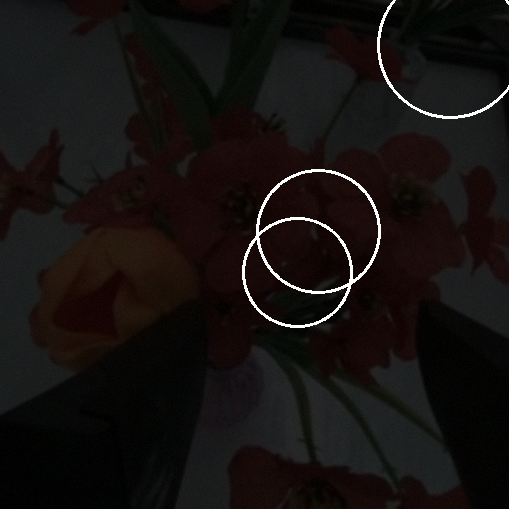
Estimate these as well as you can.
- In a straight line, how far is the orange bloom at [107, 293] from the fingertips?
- about 4.5 centimetres
